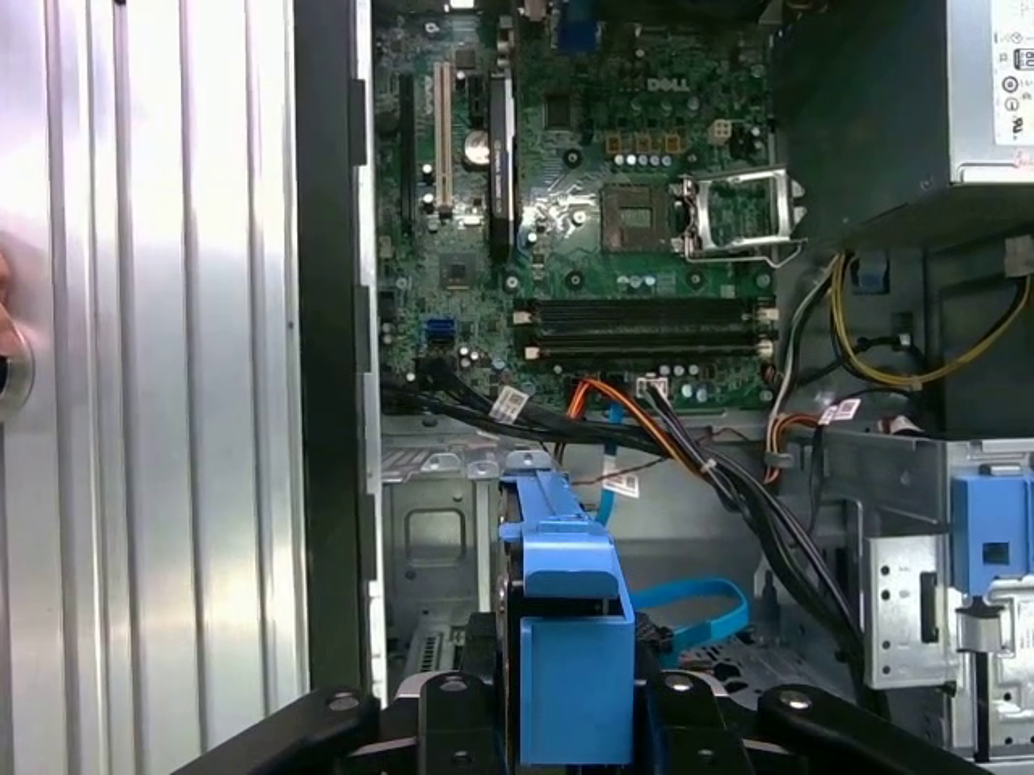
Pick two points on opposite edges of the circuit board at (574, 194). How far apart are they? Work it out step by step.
True size ≈ 21.5 cm
Opposite edges: (571, 389), (578, 34)
Size in pixels = √((578 - 571)² + (389 - 34)²) = 355 px
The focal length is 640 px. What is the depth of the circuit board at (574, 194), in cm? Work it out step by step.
Distance = focal length · true size / size in pixels = 640 · 21.5 / 355 = 38.8 cm
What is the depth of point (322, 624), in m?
0.227
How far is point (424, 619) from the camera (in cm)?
39.9
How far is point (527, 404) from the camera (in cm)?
32.2
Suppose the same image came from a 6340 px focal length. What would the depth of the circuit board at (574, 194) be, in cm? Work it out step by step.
Distance = focal length · true size / size in pixels = 6340 · 21.5 / 355 = 384.0 cm
